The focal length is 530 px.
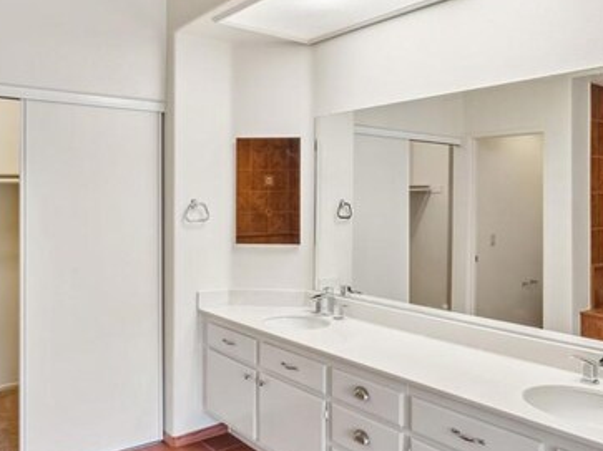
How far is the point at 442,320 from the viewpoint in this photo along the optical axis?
8.36 feet

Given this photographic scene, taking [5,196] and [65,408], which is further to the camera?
[5,196]

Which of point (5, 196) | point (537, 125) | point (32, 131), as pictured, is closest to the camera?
point (537, 125)

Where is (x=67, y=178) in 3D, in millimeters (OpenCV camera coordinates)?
(-1297, -266, 3007)

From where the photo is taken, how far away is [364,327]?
2.86 meters

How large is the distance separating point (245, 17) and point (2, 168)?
2.34 m

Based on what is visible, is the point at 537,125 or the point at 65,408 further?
the point at 65,408

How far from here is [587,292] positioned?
2.09 metres

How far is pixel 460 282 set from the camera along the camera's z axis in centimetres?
257

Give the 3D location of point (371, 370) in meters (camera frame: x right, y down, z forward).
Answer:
(0.28, 0.58, 2.15)

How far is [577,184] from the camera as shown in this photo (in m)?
2.11

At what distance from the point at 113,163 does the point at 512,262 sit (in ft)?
7.41

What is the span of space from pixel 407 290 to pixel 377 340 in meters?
0.39

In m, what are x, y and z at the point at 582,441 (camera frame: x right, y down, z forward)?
(0.78, 0.60, 1.49)

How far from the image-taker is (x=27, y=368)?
115 inches

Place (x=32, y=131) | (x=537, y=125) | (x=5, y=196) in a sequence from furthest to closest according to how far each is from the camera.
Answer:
1. (x=5, y=196)
2. (x=32, y=131)
3. (x=537, y=125)

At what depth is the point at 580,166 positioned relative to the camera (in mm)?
2101

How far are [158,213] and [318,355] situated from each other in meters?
1.47

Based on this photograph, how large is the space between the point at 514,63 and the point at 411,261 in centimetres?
113

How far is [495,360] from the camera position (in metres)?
2.21

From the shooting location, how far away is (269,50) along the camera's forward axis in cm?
334

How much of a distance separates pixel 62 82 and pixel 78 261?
100 centimetres

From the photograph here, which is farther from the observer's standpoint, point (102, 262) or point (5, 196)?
point (5, 196)
